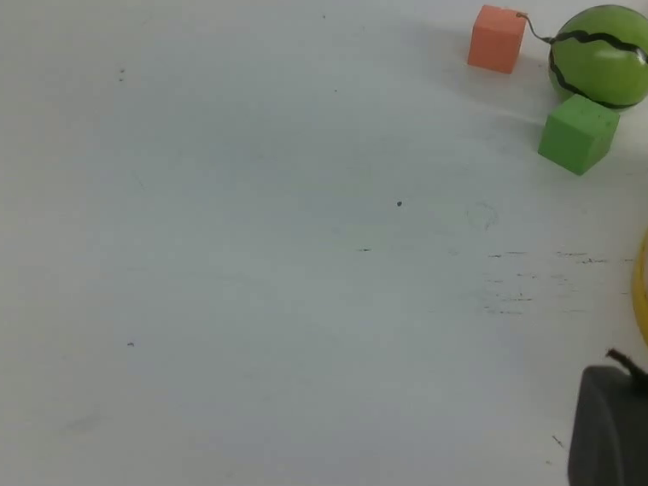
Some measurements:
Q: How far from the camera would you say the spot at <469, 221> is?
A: 479 mm
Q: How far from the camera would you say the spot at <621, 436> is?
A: 95 mm
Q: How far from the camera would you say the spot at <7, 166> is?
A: 506 mm
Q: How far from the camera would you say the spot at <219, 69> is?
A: 591 mm
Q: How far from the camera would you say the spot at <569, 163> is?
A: 512 mm
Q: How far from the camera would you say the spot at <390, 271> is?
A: 449 mm
